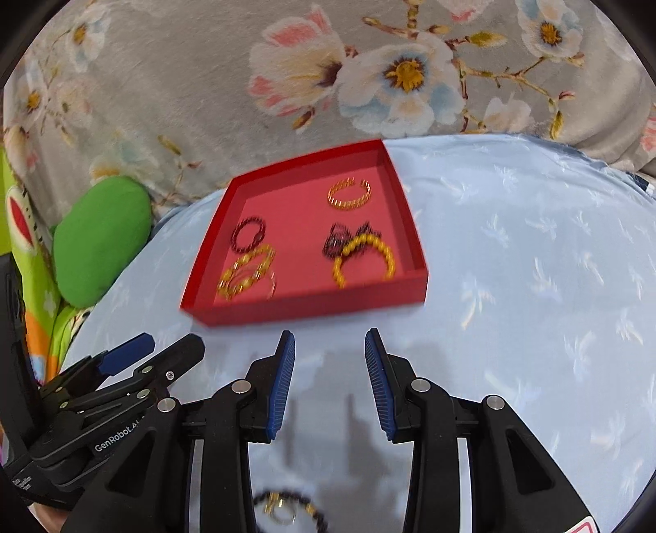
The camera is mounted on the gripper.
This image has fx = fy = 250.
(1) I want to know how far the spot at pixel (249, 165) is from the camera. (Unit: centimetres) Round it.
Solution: 48 cm
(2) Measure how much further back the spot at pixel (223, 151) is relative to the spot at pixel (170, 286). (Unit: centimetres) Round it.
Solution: 11 cm
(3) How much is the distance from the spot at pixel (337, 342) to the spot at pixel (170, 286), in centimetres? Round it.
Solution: 28 cm
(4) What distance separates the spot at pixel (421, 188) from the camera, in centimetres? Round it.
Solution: 31 cm
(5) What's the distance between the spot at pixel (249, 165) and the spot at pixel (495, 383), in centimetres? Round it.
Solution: 54 cm
